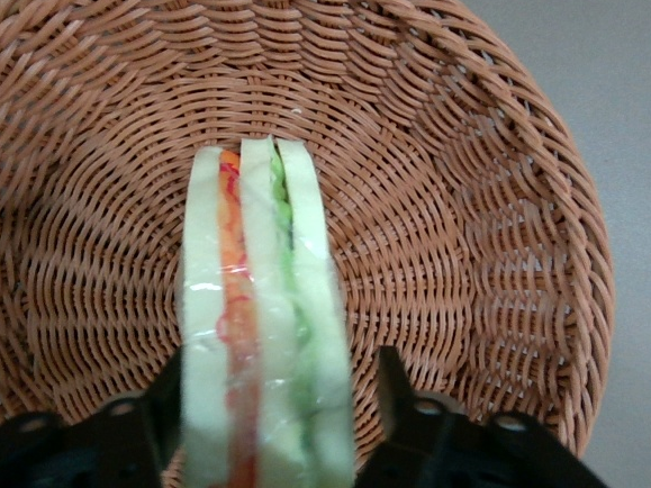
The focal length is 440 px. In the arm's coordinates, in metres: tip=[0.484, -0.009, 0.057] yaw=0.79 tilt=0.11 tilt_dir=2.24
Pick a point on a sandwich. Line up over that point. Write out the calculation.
Sandwich: at (261, 318)
Spot straight below the gripper: (291, 363)
Offset right in the image ~ -0.006 m
Offset up in the image ~ 0.026 m
Image right, in the arm's axes = (cos(yaw), sin(yaw)) = (cos(0.79), sin(0.79)) = (0.704, 0.710)
Image up, in the arm's axes = (-sin(yaw), cos(yaw)) = (-0.710, 0.704)
Move = offset right * image right + offset up * image up = -0.006 * (0.704, 0.710) + 0.026 * (-0.710, 0.704) = (-0.023, 0.014) m
Target = tip + move = (0.484, -0.009) + (-0.023, 0.014) = (0.461, 0.005) m
Distance to move = sqrt((-0.023)**2 + 0.014**2) = 0.027 m
Lined up to begin with (within 0.02 m)? 0.027 >= 0.02, so no
